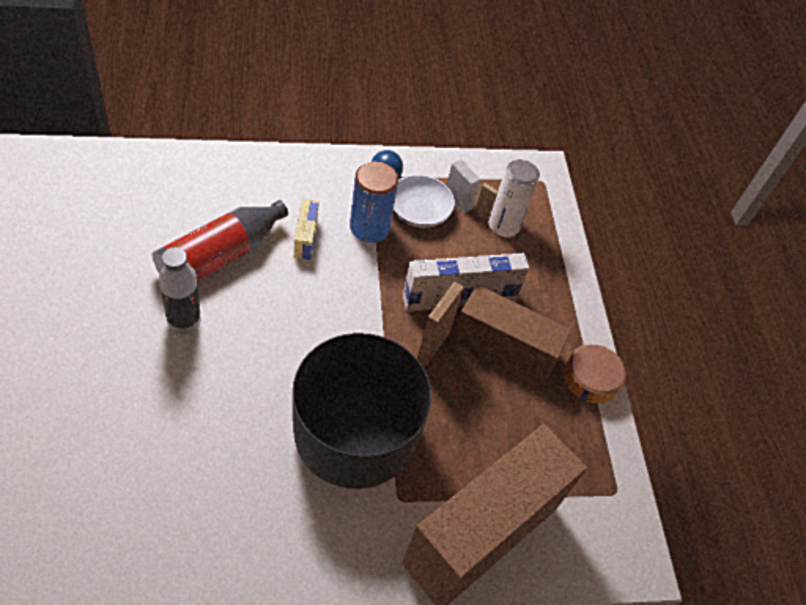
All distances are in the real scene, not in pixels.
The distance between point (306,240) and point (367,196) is 11.5 centimetres.
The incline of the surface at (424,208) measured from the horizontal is 1°.
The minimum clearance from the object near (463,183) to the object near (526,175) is 3.4 centimetres.
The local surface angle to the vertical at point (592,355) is 90°.
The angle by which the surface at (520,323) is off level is 0°.
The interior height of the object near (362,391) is 10.9 centimetres.
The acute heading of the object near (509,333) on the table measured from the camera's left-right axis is 27°.
